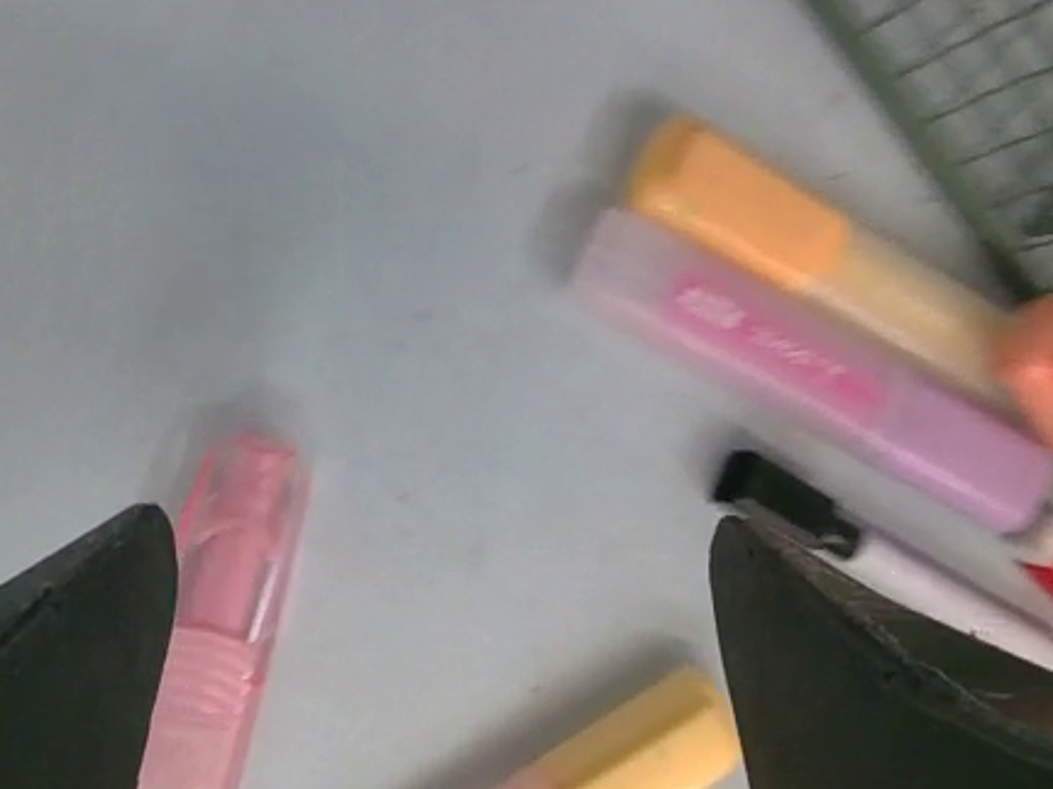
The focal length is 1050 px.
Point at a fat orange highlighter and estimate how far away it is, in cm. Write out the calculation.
Pixel: (719, 199)
Edges: (641, 152), (992, 344)
Apparent span = sqrt((992 - 641)**2 + (344 - 152)**2) = 400 px
Real span ~ 8.9 cm
Depth = focal length * real span / apparent span = 1050 * 8.9 / 400 = 23.4 cm
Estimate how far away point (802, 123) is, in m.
0.24
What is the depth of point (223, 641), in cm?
19.0
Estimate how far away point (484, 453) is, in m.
0.22
